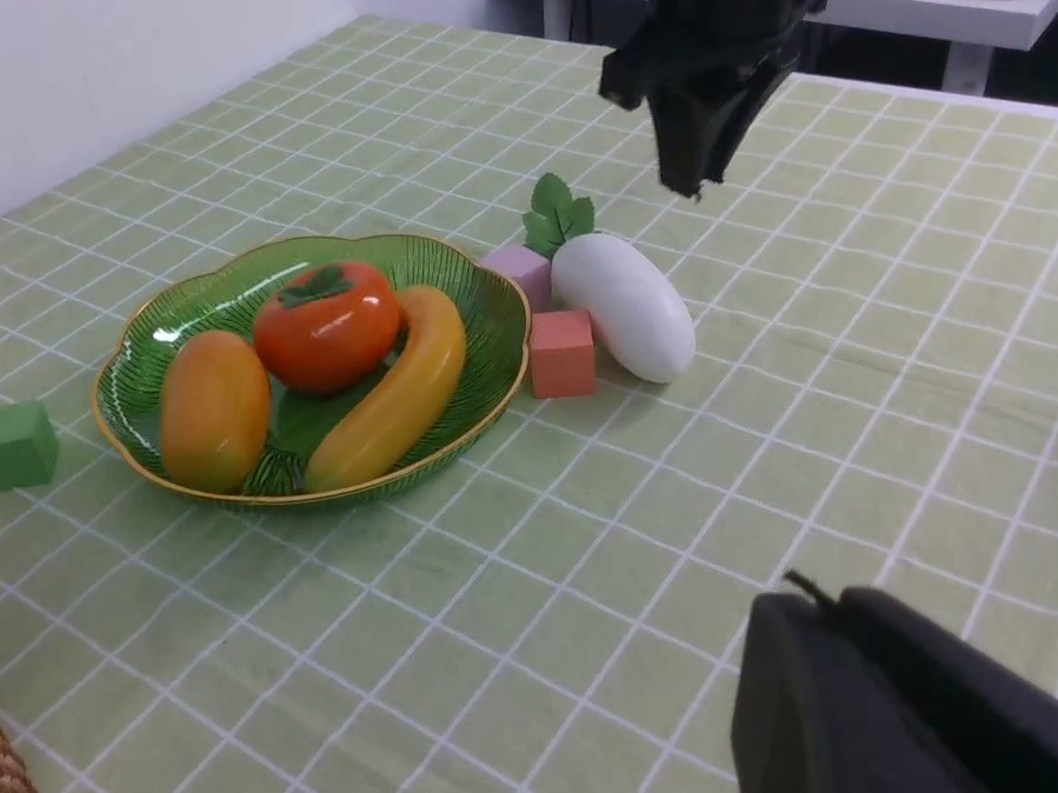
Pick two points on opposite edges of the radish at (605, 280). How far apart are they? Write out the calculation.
Real size ≈ 4.8 cm
Opposite edges: (575, 309), (638, 251)
Size in the image = √((638 - 575)² + (309 - 251)²) = 86 px
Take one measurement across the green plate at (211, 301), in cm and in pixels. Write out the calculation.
Real size ≈ 23.8 cm
Opposite edges: (97, 376), (524, 368)
Size in the image = √((524 - 97)² + (376 - 368)²) = 427 px
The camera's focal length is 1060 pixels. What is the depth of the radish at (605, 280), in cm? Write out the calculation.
Depth = focal length × real size / size in the image = 1060 × 4.8 / 86 = 59.2 cm
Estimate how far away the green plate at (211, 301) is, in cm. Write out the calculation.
Depth = focal length × real size / size in the image = 1060 × 23.8 / 427 = 59.1 cm
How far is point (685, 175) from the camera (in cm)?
52.9
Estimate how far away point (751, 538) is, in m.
0.499
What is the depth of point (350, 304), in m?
0.574
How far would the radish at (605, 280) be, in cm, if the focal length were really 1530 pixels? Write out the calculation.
Depth = focal length × real size / size in the image = 1530 × 4.8 / 86 = 85.4 cm
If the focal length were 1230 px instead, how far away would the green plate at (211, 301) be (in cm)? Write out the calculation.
Depth = focal length × real size / size in the image = 1230 × 23.8 / 427 = 68.6 cm
